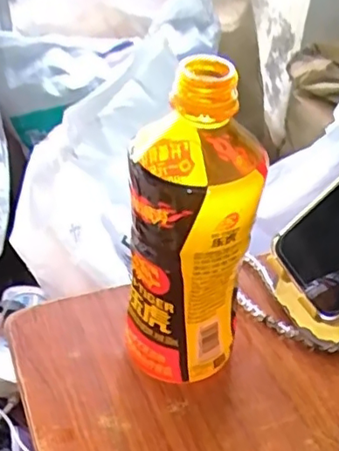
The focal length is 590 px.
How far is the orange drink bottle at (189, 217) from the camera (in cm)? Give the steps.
Opposite edges: (199, 54), (195, 381)
Physical size ≈ 18.6 cm
Size in the image = sqrt((199 - 195)^2 + (381 - 54)^2) = 327 px
Depth = focal length * physical size / size in the image = 590 * 18.6 / 327 = 33.6 cm
